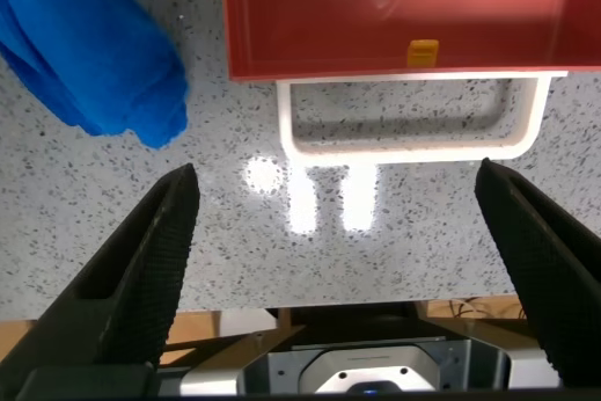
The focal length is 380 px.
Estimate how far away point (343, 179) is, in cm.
25.4
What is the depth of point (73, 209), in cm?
24.9
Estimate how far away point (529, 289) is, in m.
0.093
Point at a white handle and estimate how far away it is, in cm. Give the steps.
Pixel: (405, 152)
Edge pixels: (279, 123), (542, 113)
Apparent size = √((542 − 279)² + (123 − 113)²) = 263 px
True size ≈ 14.8 cm
Distance = focal length × true size ÷ apparent size = 380 × 14.8 ÷ 263 = 21.4 cm
